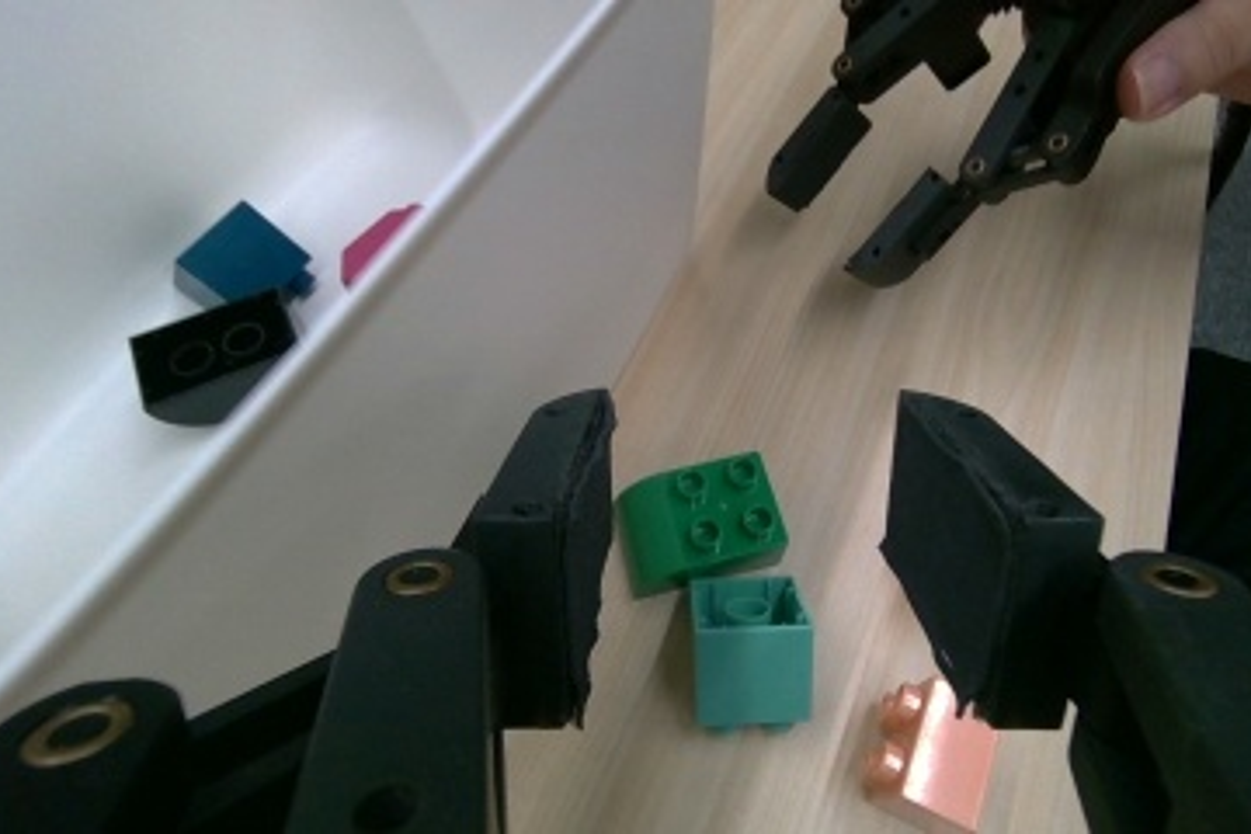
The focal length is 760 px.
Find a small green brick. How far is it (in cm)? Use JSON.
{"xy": [700, 512], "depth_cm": 22.5}
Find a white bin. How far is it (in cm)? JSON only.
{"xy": [168, 547], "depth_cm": 8.9}
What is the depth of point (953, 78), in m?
0.270
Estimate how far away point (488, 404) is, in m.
0.162
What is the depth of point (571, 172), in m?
0.152
